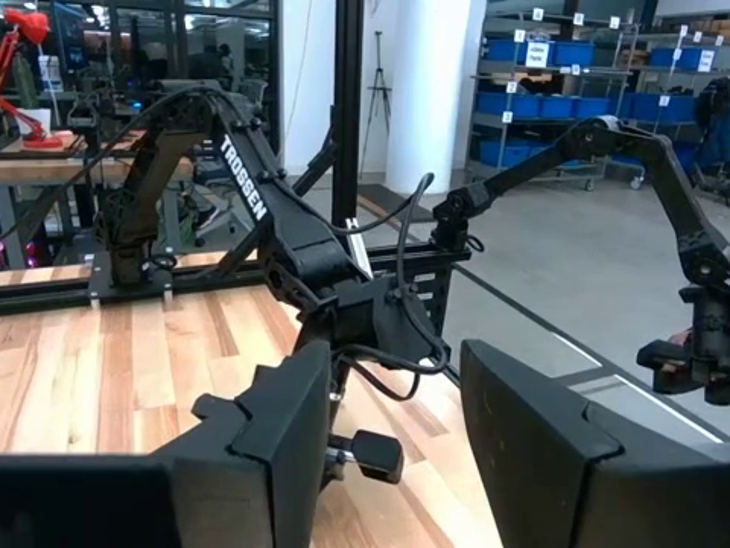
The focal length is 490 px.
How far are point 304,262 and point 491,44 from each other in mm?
4652

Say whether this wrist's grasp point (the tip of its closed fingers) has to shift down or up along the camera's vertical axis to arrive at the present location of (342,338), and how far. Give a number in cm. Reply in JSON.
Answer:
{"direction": "down", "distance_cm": 3.4}

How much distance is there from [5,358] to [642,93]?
17.290ft

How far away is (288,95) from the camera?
12.191 feet

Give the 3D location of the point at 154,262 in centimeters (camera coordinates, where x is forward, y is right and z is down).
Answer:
(79.5, -34.5, -1.9)

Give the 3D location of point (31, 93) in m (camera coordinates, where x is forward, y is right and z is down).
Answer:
(2.131, -1.480, -0.799)

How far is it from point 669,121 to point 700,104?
0.877 feet

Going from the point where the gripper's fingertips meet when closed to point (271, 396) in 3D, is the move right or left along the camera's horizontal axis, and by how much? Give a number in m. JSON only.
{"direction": "left", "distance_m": 0.022}

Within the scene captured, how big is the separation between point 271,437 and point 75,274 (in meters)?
0.886

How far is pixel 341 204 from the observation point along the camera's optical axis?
84.8 cm

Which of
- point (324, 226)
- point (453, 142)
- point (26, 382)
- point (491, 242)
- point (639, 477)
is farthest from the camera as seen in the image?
point (453, 142)

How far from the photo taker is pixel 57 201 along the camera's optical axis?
268.6cm

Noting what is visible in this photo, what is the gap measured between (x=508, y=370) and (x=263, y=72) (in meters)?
3.958

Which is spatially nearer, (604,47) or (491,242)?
(491,242)

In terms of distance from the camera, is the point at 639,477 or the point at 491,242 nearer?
the point at 639,477

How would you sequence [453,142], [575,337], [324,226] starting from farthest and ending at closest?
1. [453,142]
2. [575,337]
3. [324,226]

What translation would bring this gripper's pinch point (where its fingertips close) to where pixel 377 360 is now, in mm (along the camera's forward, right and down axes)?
(276, 2, 47)

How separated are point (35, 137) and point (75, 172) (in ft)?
1.748

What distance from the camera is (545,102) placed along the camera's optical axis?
457.0cm

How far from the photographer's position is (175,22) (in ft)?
11.132

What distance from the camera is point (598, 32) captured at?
14.876ft

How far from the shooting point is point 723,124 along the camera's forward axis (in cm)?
449.1

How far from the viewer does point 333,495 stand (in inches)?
17.10

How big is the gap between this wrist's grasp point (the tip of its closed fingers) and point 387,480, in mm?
318

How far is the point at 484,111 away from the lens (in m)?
4.654

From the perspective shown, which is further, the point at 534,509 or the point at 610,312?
the point at 610,312

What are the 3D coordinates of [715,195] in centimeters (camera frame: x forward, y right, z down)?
(471.1, 332.0, -74.2)
